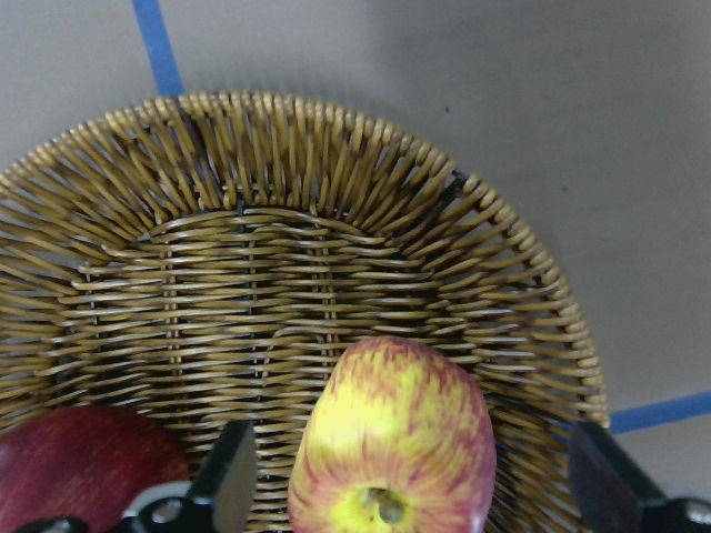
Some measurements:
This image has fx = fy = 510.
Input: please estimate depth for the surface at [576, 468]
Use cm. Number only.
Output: 13.9
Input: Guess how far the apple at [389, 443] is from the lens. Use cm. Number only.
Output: 14.1
